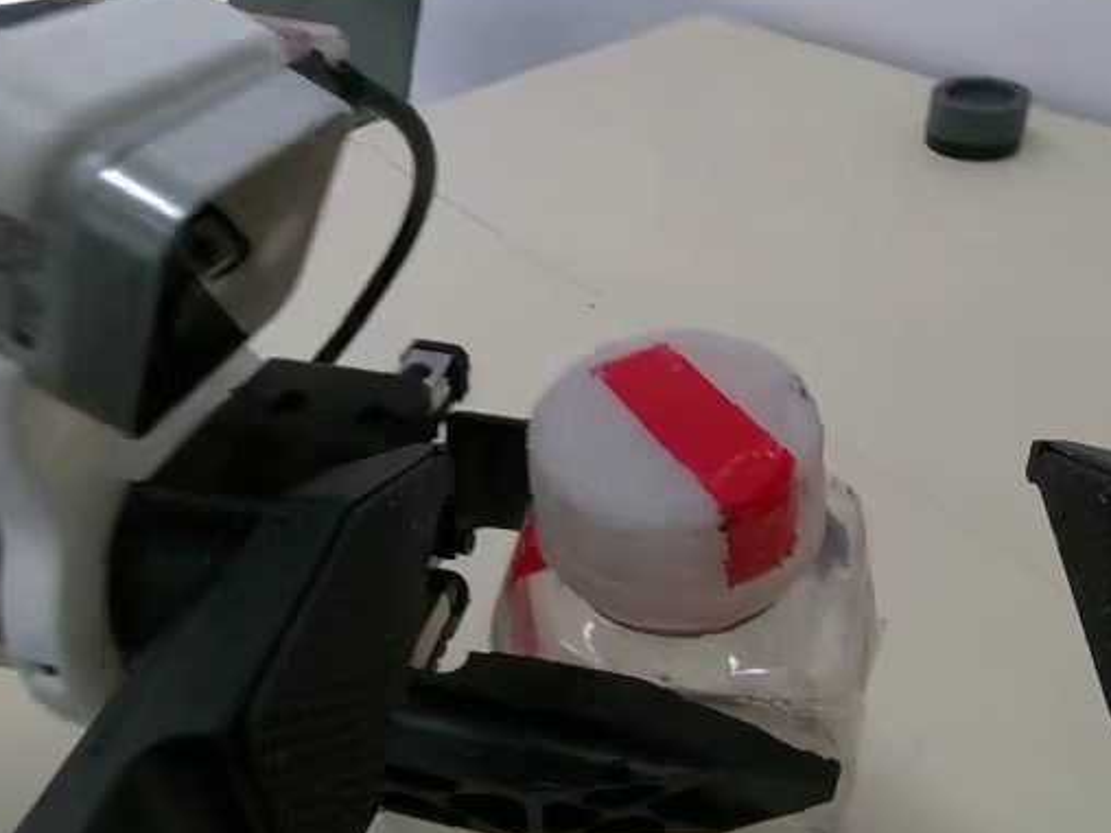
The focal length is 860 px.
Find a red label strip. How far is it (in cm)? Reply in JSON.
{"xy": [740, 464], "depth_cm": 9.8}
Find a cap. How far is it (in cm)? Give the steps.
Location: (676, 444)
Edges: (669, 333), (685, 630)
Apparent span = sqrt((685 - 669)**2 + (630 - 333)**2) = 297 px
Real span ~ 3.8 cm
Depth = focal length * real span / apparent span = 860 * 3.8 / 297 = 11.0 cm
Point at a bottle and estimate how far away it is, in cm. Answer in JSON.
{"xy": [692, 558], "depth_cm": 9.7}
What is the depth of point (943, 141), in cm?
56.5
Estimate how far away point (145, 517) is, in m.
0.120
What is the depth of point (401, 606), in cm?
8.4
